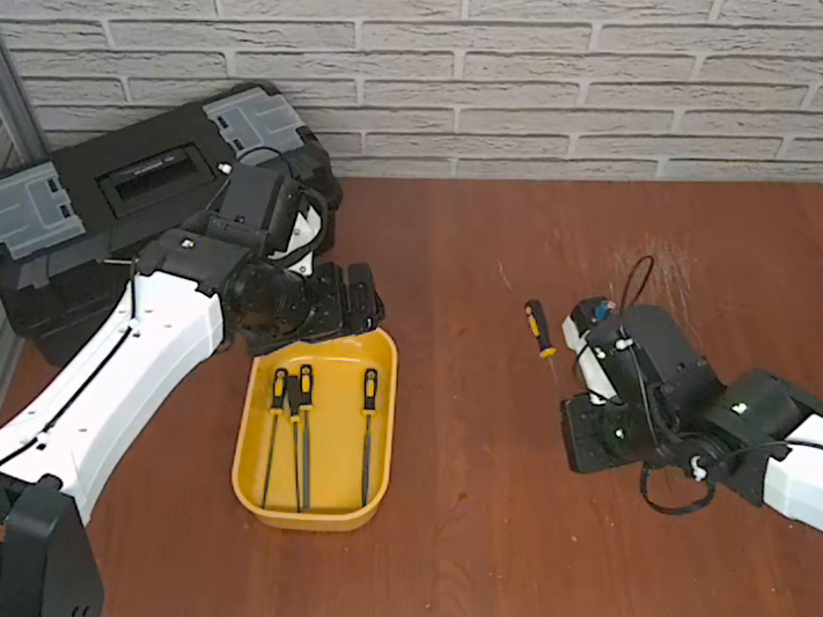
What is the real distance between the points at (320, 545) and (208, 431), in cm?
19.2
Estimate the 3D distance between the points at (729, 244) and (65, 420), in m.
0.946
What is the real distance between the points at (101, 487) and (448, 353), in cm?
59.6
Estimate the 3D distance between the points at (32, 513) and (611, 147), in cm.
98.5
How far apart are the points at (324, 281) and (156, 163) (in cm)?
35.8
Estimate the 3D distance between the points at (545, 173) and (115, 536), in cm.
76.0
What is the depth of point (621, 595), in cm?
86.2
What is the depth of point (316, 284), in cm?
76.9
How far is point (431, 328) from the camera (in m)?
1.081
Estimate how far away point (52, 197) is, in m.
0.974
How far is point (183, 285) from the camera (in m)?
0.583
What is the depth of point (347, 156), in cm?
124.7
